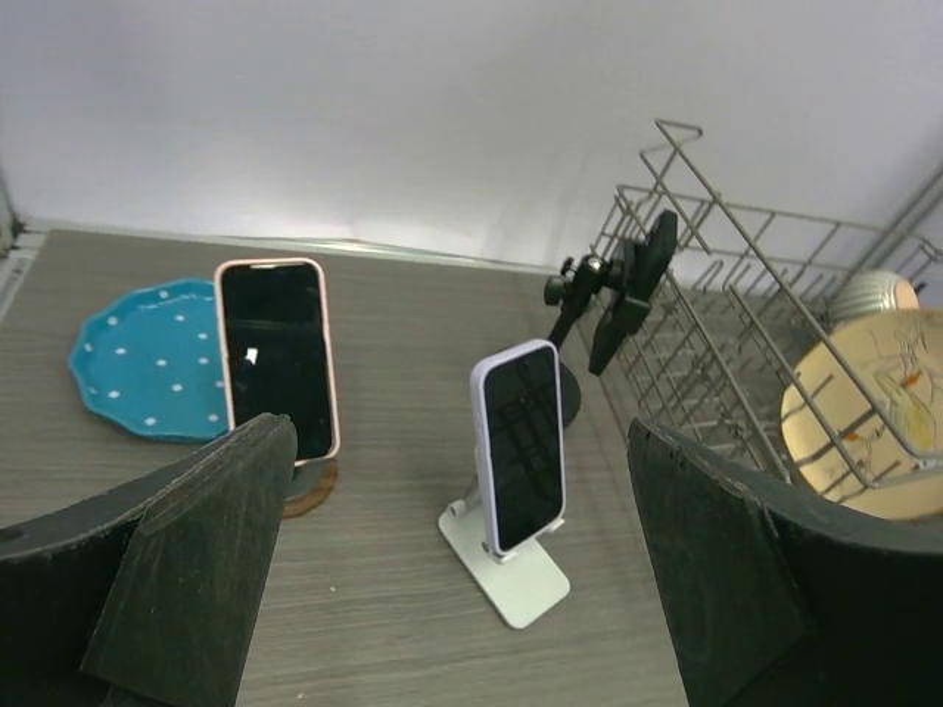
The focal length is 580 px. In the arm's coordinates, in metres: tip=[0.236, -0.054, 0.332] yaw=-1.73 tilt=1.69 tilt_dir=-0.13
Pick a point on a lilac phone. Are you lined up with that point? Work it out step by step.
Lilac phone: pixel (523, 448)
Spot straight below the gripper: below the picture
Offset right in the picture ≈ 0.093 m
Offset up in the picture ≈ 0.158 m
Picture right, in the arm's axes = (cos(yaw), sin(yaw)) = (cos(-1.73), sin(-1.73)) = (-0.159, -0.987)
Picture up, in the arm's axes = (-sin(yaw), cos(yaw)) = (0.987, -0.159)
Move = offset right × picture right + offset up × picture up = 0.093 × (-0.159, -0.987) + 0.158 × (0.987, -0.159) = (0.141, -0.117) m
Target = tip + move = (0.236, -0.054) + (0.141, -0.117) = (0.377, -0.171) m
Length of the move = √(0.141² + (-0.117)²) = 0.183 m
Lined up (within 0.02 m)? 0.183 ≥ 0.02, so no
